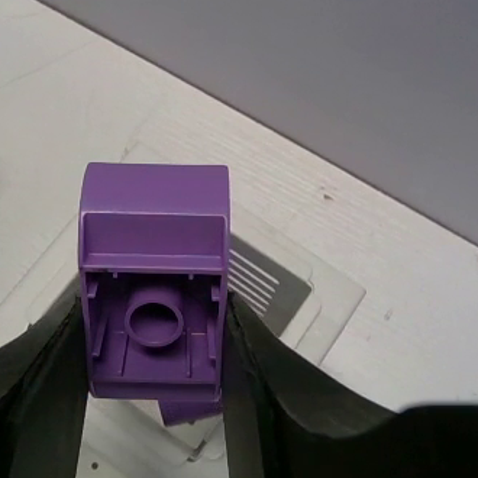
How wide is the purple lego @ (154,222), so I know how far to open the claw? Reply in plain English. Answer: Measured across, the purple lego @ (154,222) comes to 3.3 cm.
How big is the purple lego @ (154,222) along its longest side? Reply in plain English. Answer: Judging from the image, the purple lego @ (154,222) is about 5.7 cm long.
